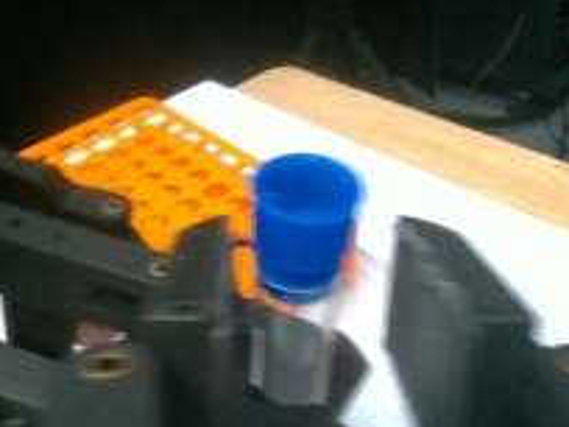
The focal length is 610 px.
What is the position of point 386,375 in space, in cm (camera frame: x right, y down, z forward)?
(5.1, 8.2, 30.9)

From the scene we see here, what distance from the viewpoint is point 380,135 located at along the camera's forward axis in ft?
1.738

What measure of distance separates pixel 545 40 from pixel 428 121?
1123 mm

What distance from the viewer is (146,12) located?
1272mm

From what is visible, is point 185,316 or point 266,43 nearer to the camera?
point 185,316

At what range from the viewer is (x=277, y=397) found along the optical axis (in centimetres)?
8.8

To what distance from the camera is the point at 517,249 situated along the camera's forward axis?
14.60 inches

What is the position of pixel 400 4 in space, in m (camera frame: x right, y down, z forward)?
(0.279, -0.510, 1.513)

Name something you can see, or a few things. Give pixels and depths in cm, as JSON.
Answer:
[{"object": "blue cap", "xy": [305, 221], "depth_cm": 6.7}]

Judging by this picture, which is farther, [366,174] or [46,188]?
[366,174]

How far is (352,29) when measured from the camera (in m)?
1.587

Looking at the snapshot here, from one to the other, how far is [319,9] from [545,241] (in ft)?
4.347

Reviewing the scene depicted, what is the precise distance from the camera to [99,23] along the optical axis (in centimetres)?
119.1

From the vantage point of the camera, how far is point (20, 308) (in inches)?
5.41

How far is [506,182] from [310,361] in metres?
0.408

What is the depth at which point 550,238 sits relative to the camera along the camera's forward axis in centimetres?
37.5

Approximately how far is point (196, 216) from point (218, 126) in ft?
0.635

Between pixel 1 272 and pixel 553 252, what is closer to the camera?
pixel 1 272
